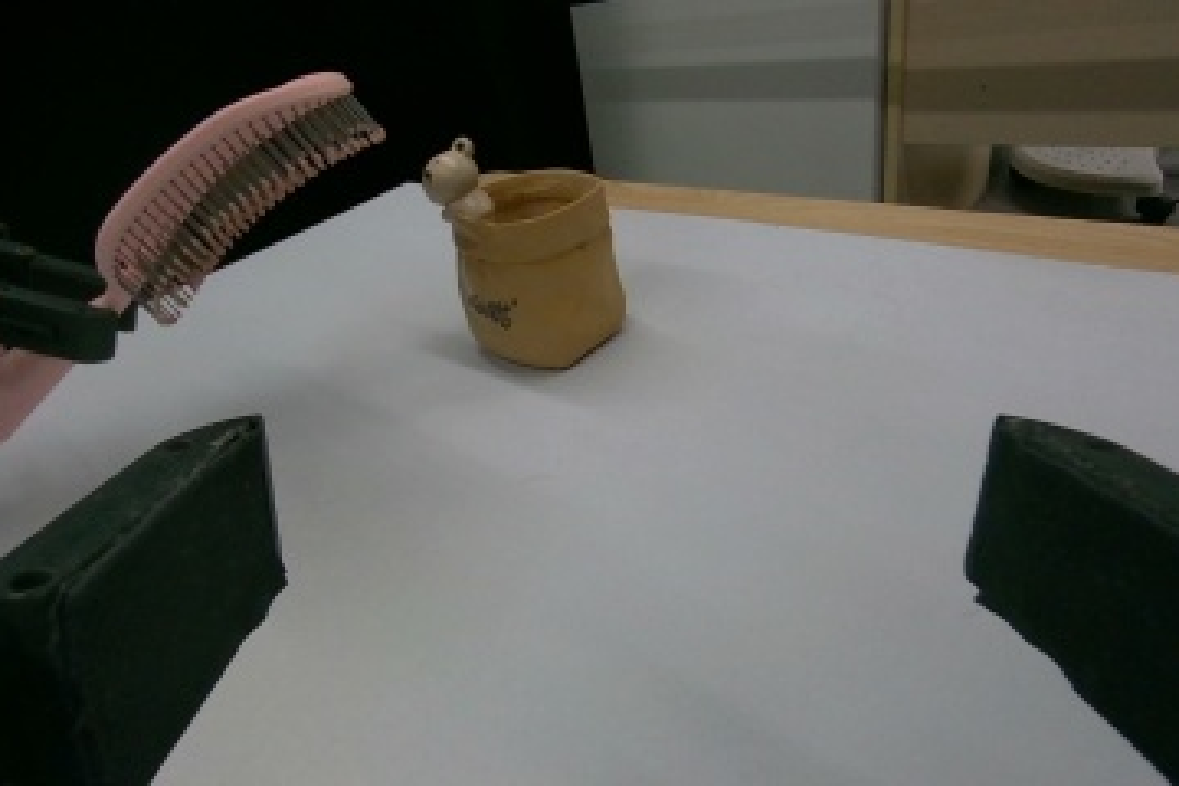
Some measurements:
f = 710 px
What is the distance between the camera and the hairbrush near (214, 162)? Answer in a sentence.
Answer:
It's roughly 25.0 centimeters from the lens.
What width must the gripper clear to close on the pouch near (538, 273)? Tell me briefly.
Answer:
About 7.3 centimeters across.
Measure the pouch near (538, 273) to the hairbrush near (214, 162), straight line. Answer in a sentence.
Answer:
I get 13.4 centimeters.
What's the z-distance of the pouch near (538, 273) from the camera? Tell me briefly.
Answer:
31.7 centimeters.
